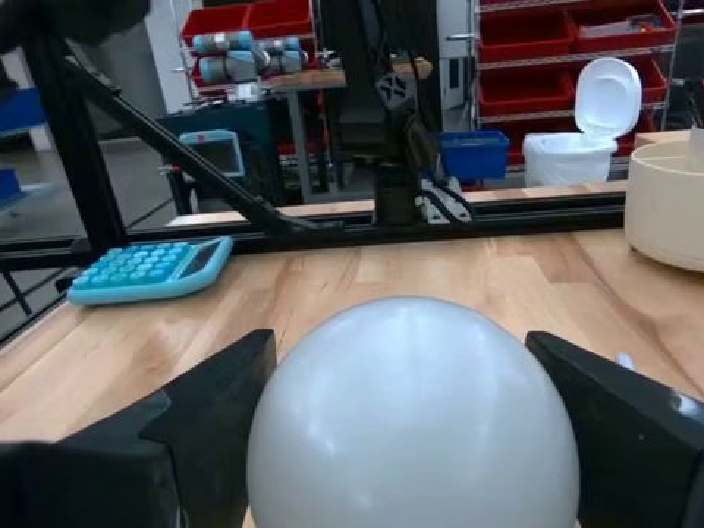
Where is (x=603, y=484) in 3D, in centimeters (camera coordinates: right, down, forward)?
(4.2, 3.6, 7.7)

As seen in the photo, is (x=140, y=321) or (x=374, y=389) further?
(x=140, y=321)

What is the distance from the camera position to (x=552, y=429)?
78mm

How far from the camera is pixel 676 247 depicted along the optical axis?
1.088 ft

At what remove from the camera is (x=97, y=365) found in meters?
0.32

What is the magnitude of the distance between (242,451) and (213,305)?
0.31 meters

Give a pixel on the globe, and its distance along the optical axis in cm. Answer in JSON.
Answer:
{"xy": [414, 404], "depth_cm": 7.9}

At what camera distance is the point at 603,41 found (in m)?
2.11

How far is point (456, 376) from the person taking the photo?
8.1 cm

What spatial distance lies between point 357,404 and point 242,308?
0.978 feet

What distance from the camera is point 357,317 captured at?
95 mm

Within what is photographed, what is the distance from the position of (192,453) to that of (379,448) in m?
0.03

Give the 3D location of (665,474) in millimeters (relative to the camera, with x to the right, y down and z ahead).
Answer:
(43, 29, 63)

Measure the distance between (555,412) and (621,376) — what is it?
13 millimetres

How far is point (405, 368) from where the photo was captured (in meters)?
0.08

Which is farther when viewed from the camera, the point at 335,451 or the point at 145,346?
the point at 145,346

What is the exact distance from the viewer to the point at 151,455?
54 mm

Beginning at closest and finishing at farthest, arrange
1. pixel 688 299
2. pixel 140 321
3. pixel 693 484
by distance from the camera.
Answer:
pixel 693 484, pixel 688 299, pixel 140 321
